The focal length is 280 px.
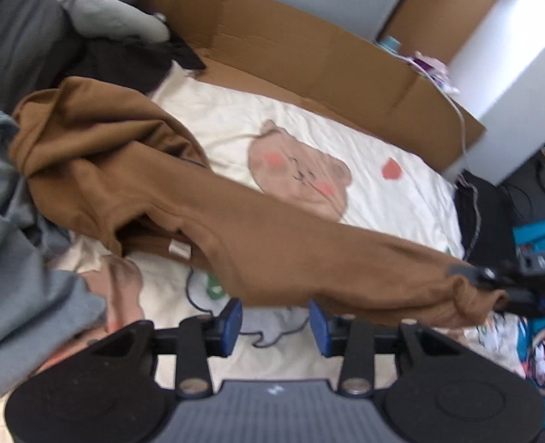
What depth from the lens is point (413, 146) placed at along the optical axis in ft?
2.193

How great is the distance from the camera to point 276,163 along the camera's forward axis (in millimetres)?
484

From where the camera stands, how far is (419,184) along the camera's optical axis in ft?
1.989

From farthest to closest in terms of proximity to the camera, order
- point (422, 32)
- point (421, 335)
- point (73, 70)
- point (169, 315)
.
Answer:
point (422, 32), point (73, 70), point (169, 315), point (421, 335)

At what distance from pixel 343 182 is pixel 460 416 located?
50.9cm

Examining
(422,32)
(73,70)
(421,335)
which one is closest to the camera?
(421,335)

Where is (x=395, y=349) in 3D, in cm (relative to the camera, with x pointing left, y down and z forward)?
(-4.5, 4.6, 8.5)

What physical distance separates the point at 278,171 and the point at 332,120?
29.0 cm

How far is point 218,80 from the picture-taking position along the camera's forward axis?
61.0 cm

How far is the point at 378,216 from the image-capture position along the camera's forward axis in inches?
20.14

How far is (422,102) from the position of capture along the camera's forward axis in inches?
22.10

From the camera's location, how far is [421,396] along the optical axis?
4.8 centimetres

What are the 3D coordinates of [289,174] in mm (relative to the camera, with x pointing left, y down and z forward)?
(-30, -83, 483)

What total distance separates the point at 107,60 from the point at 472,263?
83.2 centimetres

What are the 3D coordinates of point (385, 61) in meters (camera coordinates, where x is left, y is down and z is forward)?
(-0.264, -0.382, 0.534)

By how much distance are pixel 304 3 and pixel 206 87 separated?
317mm

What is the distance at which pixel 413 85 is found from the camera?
0.541 m

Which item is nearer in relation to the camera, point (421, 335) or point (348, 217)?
point (421, 335)

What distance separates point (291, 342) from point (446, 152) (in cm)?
65.1

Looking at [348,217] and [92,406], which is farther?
[348,217]

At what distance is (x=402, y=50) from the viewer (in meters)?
0.727

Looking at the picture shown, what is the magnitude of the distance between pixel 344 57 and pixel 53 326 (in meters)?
0.750

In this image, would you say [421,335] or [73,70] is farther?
[73,70]
